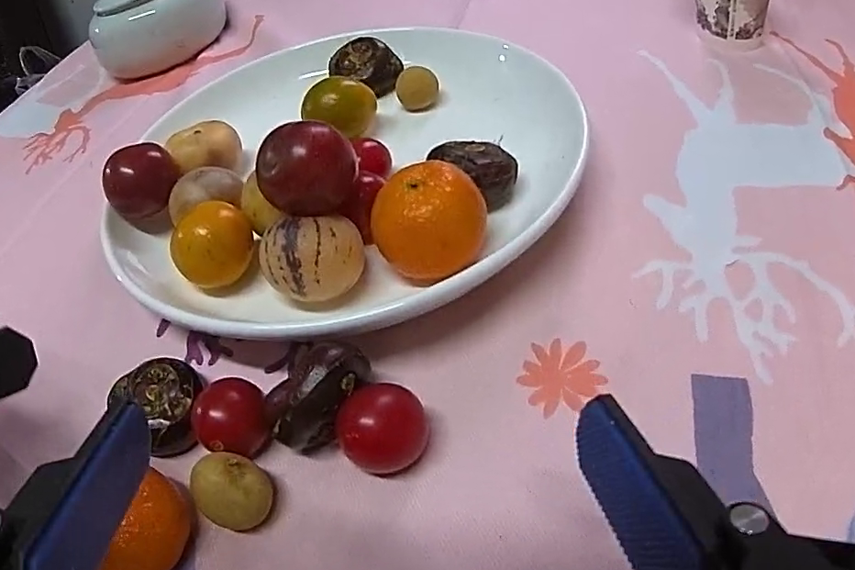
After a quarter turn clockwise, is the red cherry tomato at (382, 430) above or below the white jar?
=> Below.
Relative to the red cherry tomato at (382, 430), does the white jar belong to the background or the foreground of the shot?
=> The background.
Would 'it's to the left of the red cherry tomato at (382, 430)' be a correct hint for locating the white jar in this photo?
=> Yes.
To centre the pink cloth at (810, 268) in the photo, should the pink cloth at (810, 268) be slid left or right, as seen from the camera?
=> Left.
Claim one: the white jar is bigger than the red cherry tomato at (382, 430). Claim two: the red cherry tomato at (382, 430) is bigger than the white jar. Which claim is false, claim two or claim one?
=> Claim two.
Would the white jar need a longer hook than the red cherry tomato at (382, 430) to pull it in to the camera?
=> Yes.
